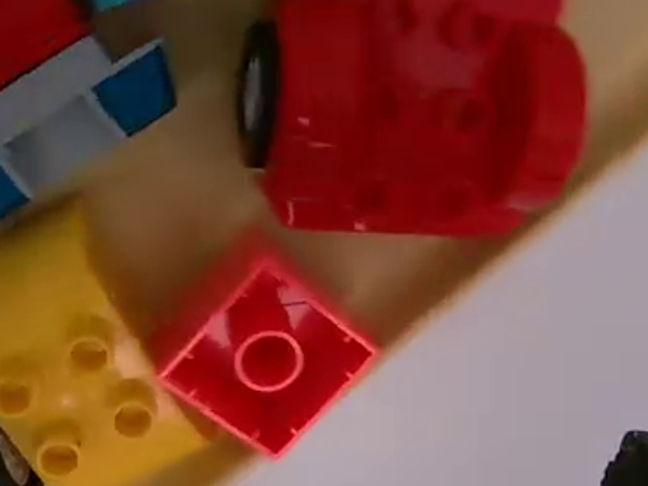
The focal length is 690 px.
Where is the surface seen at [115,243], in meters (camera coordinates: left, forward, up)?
(0.045, 0.145, 0.000)

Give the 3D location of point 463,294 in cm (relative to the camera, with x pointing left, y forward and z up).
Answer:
(-3.3, 17.1, -1.2)

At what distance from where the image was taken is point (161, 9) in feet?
0.437

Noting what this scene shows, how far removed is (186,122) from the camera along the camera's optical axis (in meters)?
0.141

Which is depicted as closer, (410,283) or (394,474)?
(410,283)

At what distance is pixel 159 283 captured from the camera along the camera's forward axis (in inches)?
5.91

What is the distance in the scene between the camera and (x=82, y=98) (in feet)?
0.397

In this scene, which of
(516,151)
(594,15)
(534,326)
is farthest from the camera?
(534,326)

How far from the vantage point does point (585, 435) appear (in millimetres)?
193

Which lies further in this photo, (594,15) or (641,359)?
(641,359)

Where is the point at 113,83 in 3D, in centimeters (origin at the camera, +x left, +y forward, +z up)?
(3.8, 12.2, 2.9)

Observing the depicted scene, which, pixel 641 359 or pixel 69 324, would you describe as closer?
pixel 69 324

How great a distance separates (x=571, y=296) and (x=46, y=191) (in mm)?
128

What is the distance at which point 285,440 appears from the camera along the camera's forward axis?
14.6 cm

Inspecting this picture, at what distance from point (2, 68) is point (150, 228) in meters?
0.046

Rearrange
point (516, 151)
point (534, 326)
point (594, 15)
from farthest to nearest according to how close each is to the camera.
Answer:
point (534, 326), point (594, 15), point (516, 151)

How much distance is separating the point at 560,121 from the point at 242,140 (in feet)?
0.193

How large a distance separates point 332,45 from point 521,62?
1.35 inches

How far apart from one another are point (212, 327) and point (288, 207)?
29 mm

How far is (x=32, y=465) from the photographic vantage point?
5.42 inches

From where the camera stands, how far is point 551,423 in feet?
0.620

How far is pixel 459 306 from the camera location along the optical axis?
6.76 inches
